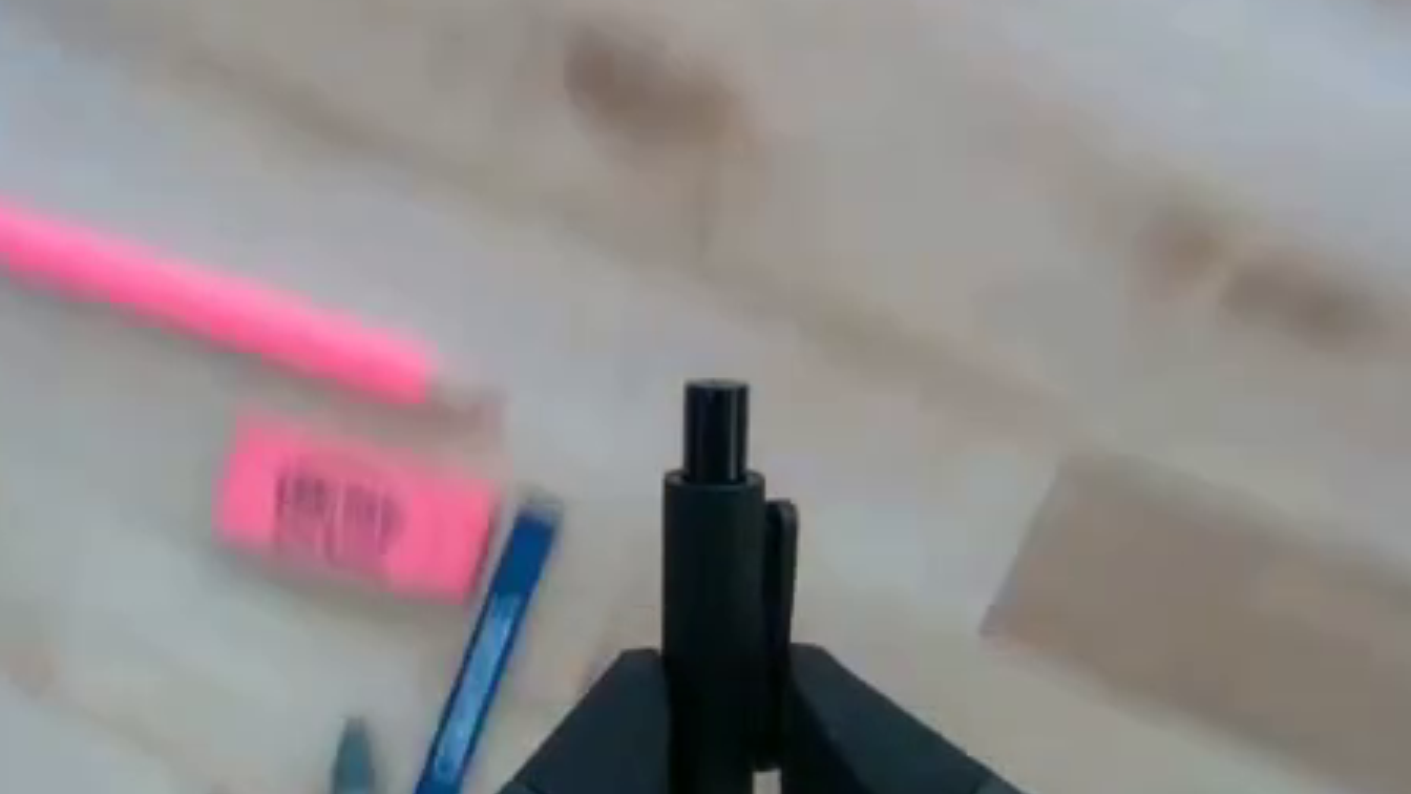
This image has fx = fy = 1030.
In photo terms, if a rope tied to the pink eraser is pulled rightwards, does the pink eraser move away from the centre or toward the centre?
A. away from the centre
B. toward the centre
B.
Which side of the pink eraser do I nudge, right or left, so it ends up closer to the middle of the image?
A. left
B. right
A.
